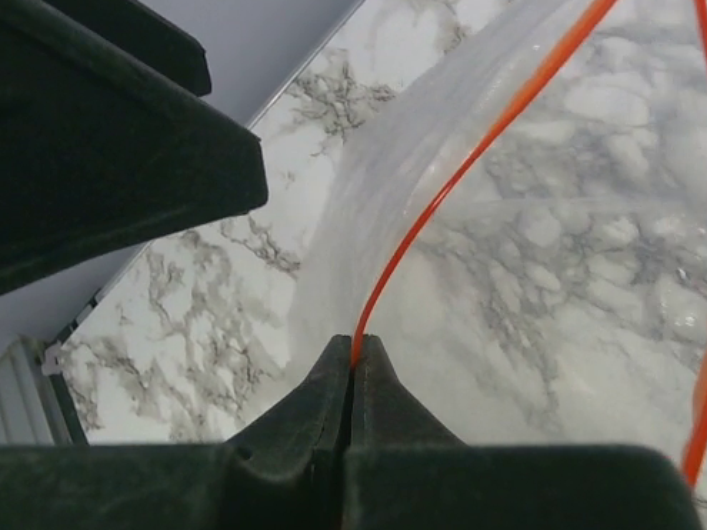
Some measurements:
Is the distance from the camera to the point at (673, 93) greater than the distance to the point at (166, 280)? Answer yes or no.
No.
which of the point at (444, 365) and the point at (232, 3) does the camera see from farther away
point at (232, 3)
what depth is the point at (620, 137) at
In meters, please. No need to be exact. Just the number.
0.34
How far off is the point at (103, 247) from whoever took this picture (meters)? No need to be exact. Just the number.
0.09
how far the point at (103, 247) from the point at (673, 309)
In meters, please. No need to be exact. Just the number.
0.28
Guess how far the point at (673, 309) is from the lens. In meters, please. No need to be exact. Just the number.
0.28
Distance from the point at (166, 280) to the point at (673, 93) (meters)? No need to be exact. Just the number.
0.41
